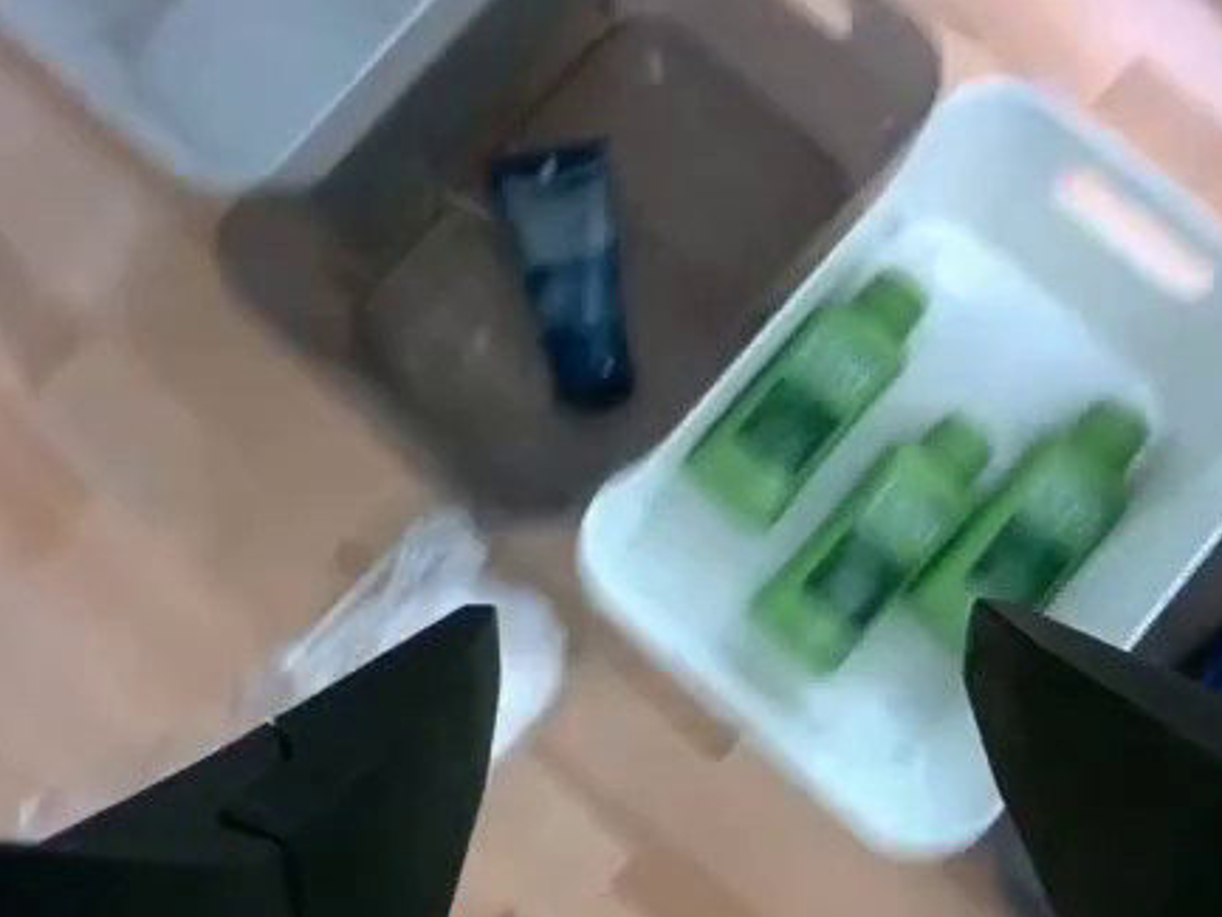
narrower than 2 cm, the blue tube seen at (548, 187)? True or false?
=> false
